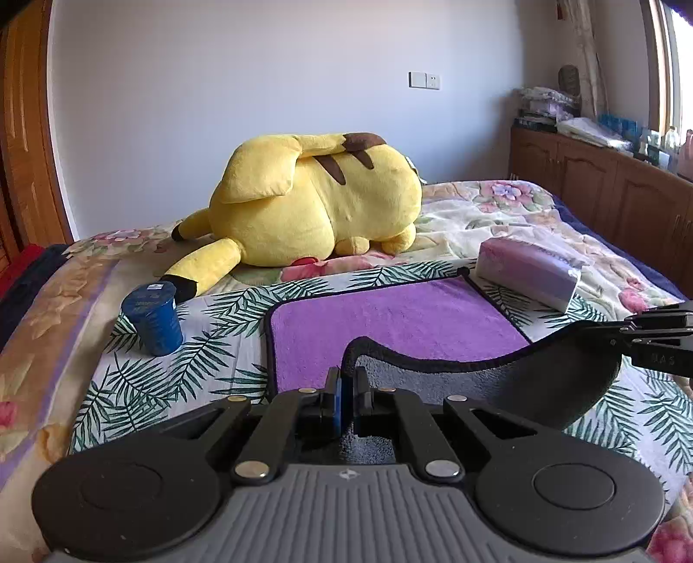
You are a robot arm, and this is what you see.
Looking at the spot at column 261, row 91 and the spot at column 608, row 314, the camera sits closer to the spot at column 608, row 314.
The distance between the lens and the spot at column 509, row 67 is 129.0 centimetres.
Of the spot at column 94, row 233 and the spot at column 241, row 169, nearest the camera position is the spot at column 241, row 169.
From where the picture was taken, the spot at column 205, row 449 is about 6.3 centimetres away.
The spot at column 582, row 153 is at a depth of 107.4 centimetres.
